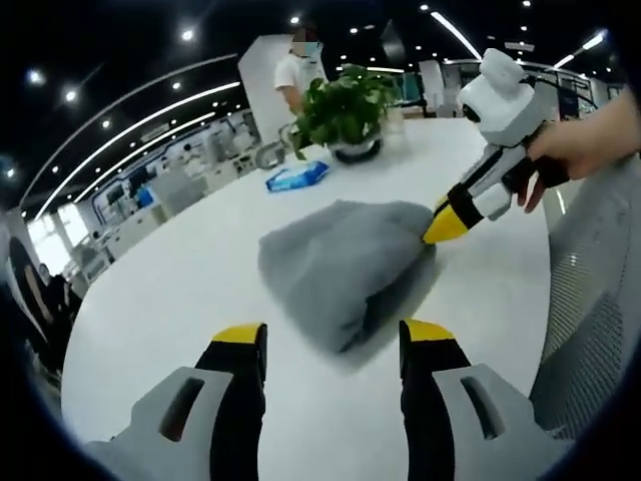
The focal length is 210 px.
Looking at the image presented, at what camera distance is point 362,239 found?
20.7 cm

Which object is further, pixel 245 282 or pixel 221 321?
pixel 245 282

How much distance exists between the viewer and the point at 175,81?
2394 millimetres

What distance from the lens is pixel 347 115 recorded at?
49.9 centimetres

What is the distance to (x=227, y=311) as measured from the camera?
23.5cm

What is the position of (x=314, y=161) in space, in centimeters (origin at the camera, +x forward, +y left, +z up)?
(61.0, 3.9, 21.2)

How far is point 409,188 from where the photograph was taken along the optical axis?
38.8 cm

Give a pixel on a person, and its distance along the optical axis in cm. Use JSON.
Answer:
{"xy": [297, 71], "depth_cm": 117.1}

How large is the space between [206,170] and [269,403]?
2656 millimetres

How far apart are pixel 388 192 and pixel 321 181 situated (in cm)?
22.0

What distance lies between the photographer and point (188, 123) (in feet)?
12.778

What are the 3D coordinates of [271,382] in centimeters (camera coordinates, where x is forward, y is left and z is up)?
(14.7, 4.9, -13.0)

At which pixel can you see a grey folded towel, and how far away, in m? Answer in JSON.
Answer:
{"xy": [345, 265], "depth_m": 0.186}

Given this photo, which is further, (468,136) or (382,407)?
(468,136)

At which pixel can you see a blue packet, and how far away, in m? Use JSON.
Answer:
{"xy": [297, 176], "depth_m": 0.552}

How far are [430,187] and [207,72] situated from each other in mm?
4651

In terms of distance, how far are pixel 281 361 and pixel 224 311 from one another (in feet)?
0.381

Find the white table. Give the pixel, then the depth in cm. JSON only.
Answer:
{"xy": [180, 271], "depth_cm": 35.8}

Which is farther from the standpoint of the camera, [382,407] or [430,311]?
[430,311]

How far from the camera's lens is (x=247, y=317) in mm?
221

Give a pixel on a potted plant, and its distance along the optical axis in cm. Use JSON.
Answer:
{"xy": [345, 110], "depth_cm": 50.7}

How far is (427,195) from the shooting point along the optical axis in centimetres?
34.4
